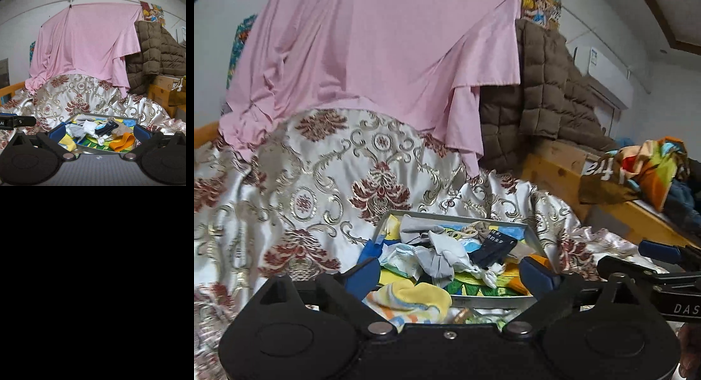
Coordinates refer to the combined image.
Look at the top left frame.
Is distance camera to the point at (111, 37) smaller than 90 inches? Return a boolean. true
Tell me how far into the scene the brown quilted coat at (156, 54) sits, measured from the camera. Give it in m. 0.570
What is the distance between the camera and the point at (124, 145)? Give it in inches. 13.3
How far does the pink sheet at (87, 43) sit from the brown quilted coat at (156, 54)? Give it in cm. 72.8
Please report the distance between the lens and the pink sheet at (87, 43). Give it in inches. 41.4
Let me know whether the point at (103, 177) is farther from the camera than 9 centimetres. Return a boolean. false
